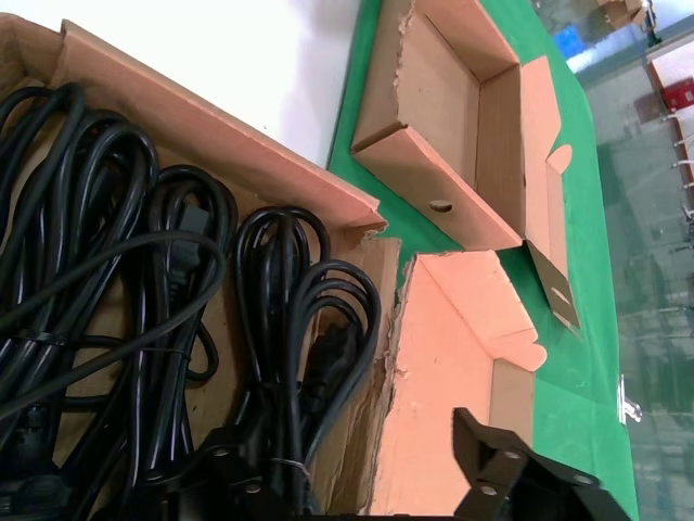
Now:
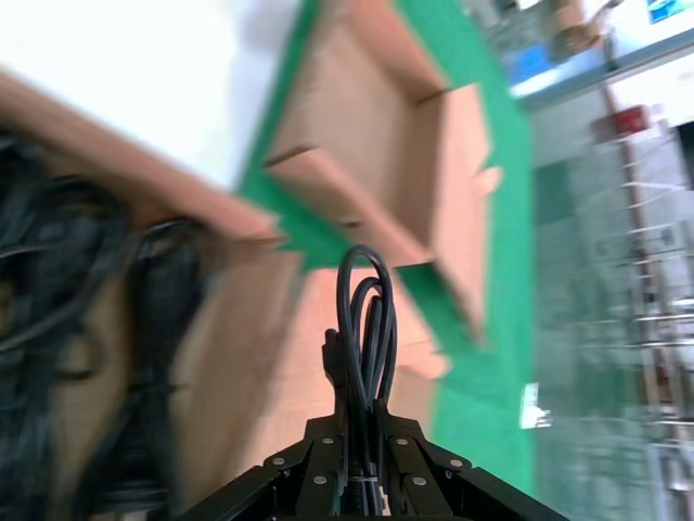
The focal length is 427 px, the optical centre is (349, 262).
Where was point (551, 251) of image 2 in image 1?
hidden
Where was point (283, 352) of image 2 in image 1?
[398, 344]
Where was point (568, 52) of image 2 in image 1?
[607, 29]
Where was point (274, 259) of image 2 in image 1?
[377, 247]
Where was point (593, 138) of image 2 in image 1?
[640, 116]
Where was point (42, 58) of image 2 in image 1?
[138, 48]
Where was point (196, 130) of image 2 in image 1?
[284, 116]
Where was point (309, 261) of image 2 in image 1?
[403, 249]
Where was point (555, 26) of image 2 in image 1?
[590, 3]
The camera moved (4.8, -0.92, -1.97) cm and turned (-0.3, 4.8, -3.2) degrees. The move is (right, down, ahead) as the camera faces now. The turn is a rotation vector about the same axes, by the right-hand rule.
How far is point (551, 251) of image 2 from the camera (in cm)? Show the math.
Match in image 1: hidden, so can't triangulate
Estimated depth ≈ 331.6 cm
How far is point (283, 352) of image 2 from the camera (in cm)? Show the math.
Match in image 1: (398, 344)
Lens distortion: small
Without the rotation = (398, 344) rotated by (0.3, -4.8, 3.2) degrees = (357, 343)
Disparity in x = 357 - 283 = 74 px
Pixels from centre = 357 - 349 = 8 px
Depth = (focal length * move right - pixels from centre * move ahead) / disparity = (427 * 4.8 - 8 * (-1.97)) / 74 = (2049.6 - (-15.76)) / 74 = 2065.36 / 74 = 27.9 cm
